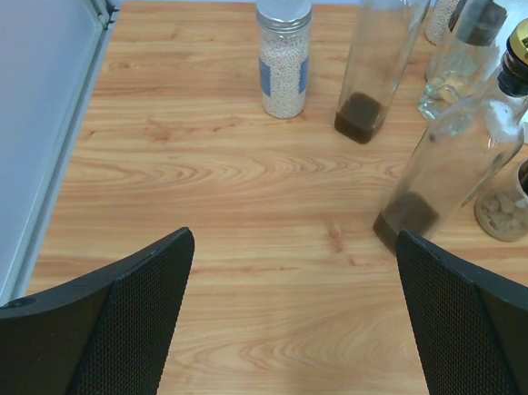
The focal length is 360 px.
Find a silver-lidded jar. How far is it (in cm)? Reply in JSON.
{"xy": [283, 8], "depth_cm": 35.7}
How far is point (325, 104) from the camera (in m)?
0.493
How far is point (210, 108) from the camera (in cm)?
48.3
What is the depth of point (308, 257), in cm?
38.9
